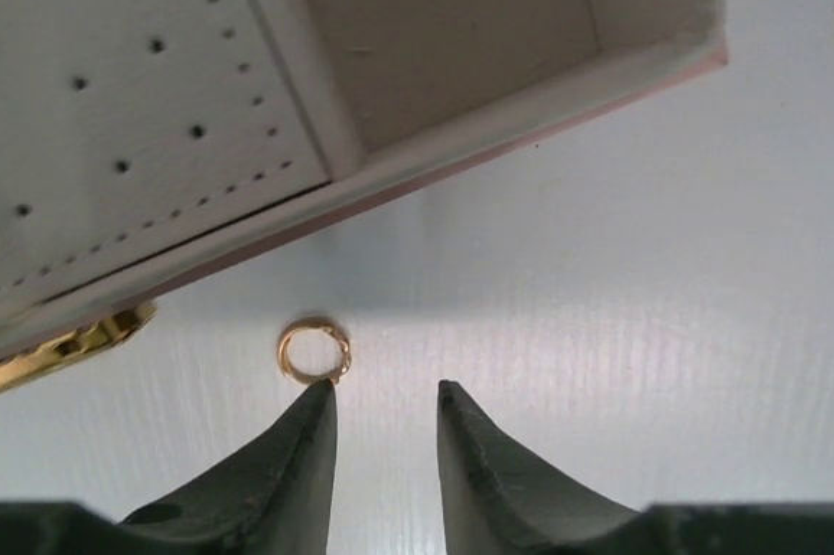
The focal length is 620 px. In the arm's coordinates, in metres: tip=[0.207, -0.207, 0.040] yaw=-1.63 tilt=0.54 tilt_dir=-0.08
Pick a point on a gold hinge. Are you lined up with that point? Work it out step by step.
Gold hinge: at (58, 353)
Going straight down, the gripper lands at: (384, 342)
Gap right in the image ≈ -0.052 m
Gap up in the image ≈ 0.029 m
Image right, in the arm's axes = (cos(yaw), sin(yaw)) = (cos(-1.63), sin(-1.63)) = (-0.059, -0.998)
Image up, in the arm's axes = (-sin(yaw), cos(yaw)) = (0.998, -0.059)
Move = gap right × image right + gap up × image up = -0.052 × (-0.059, -0.998) + 0.029 × (0.998, -0.059) = (0.032, 0.050) m
Goal = tip + move = (0.207, -0.207) + (0.032, 0.050) = (0.239, -0.157) m
Distance to move = √(0.032² + 0.050²) = 0.059 m
Lined up (within 0.02 m)? 0.059 ≥ 0.02, so no
